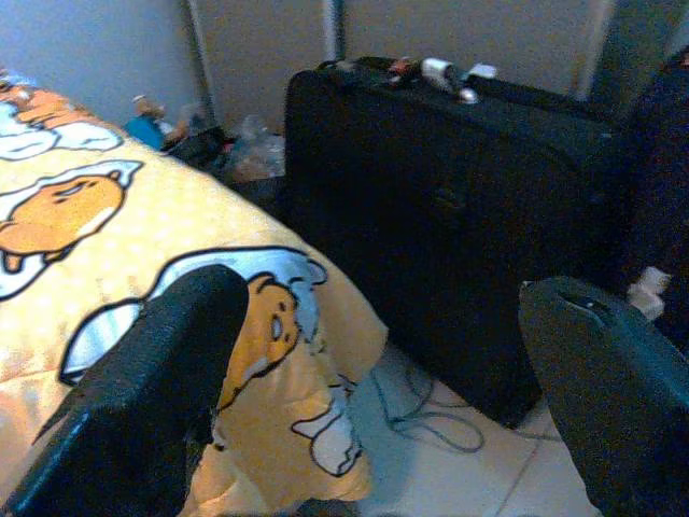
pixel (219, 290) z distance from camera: 8.9 cm
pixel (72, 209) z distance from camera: 48.0 cm
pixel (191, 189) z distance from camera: 52.2 cm
